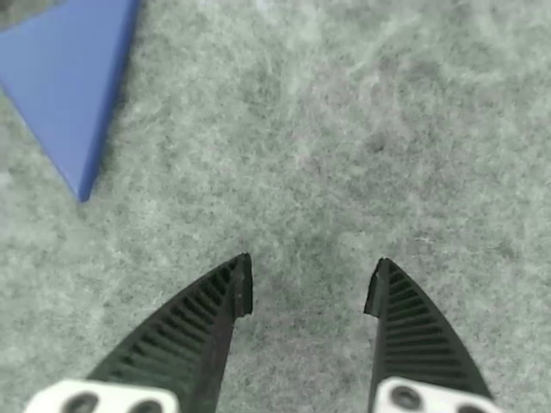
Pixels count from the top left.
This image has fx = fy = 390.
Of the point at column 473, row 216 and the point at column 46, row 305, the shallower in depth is the point at column 46, row 305.
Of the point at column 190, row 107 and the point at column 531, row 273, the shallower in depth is the point at column 190, row 107.
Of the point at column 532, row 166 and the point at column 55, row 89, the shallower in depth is the point at column 55, row 89.
